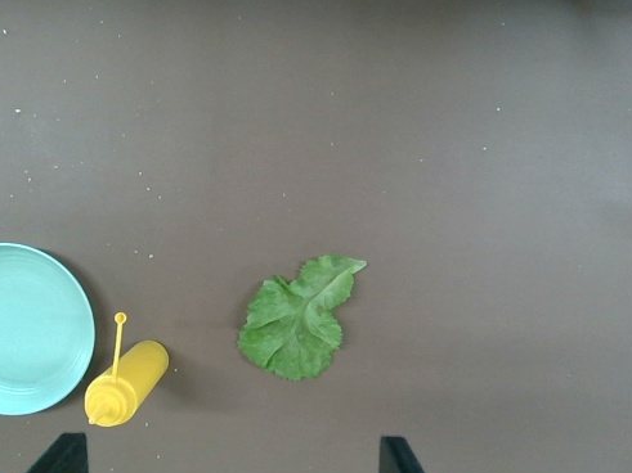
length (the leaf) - 5.6 in
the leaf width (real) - 4.0 in
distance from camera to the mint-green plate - 22.8 in
